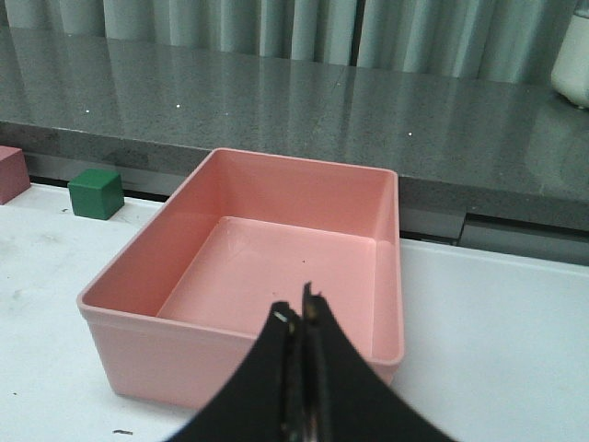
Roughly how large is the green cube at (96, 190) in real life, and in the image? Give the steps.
Actual size: about 6.7 cm
Edge pixels: (96, 169), (96, 218)
Apparent size = 218 - 169 = 49 px
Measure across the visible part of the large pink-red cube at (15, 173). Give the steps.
Actual size: about 6.9 cm
Edge pixels: (15, 147), (15, 196)
Apparent size = 196 - 147 = 49 px
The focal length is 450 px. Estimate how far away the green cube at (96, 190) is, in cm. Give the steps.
Distance from the camera = focal length * actual size / apparent size = 450 * 6.7 / 49 = 61.5 cm
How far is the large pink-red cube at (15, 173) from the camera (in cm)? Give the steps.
Distance from the camera = focal length * actual size / apparent size = 450 * 6.9 / 49 = 63.4 cm
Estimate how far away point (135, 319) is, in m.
0.32
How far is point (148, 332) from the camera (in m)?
0.33
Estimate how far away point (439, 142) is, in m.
0.69
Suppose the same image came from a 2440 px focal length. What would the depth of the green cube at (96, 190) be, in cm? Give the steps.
Distance from the camera = focal length * actual size / apparent size = 2440 * 6.7 / 49 = 333.6 cm
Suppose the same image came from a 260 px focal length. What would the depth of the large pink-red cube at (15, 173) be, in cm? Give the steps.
Distance from the camera = focal length * actual size / apparent size = 260 * 6.9 / 49 = 36.6 cm
